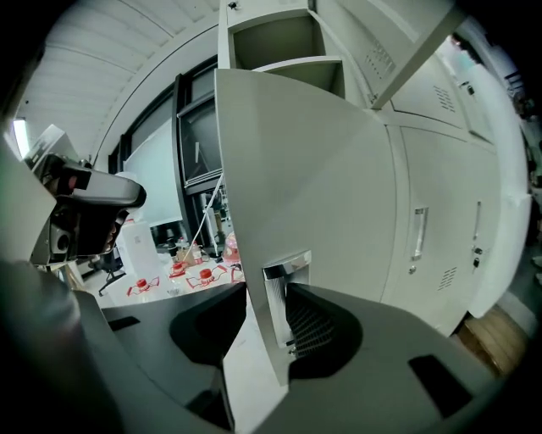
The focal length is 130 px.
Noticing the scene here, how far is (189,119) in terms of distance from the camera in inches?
39.84

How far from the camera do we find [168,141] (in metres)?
1.103

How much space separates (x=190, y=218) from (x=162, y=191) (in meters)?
0.638

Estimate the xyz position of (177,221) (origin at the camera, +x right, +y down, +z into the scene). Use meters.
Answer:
(-1.095, 0.016, 1.352)

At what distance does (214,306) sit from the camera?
0.063 metres

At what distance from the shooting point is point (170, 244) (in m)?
1.049

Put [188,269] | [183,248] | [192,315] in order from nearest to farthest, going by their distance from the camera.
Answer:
[192,315] → [188,269] → [183,248]

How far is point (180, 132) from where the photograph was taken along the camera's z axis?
98.6 centimetres

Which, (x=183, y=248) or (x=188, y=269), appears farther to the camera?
(x=183, y=248)

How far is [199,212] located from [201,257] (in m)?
0.500

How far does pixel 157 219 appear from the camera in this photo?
4.644ft

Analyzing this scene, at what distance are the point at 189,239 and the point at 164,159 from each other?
99.0 cm

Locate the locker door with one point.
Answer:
[313, 170]

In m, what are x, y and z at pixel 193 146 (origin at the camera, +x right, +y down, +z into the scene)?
(-0.809, -0.800, 1.153)

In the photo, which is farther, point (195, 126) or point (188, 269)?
point (195, 126)

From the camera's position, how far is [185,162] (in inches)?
42.47

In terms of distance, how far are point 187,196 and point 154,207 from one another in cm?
77.0

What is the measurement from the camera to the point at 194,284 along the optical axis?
0.591m
